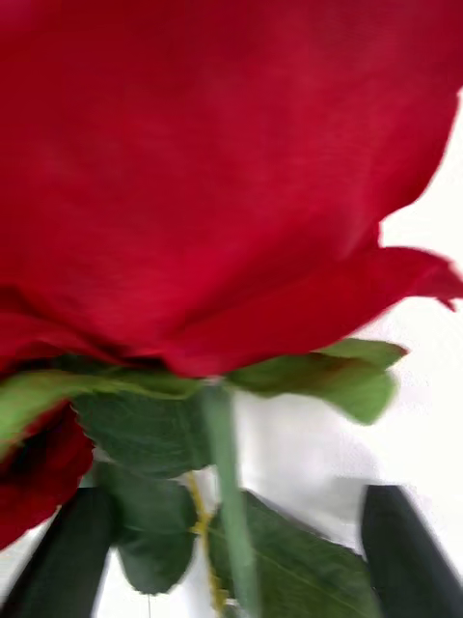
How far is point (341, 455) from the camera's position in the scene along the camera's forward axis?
4.26 inches

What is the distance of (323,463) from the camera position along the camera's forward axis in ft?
0.359

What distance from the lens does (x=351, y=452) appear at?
0.108 metres
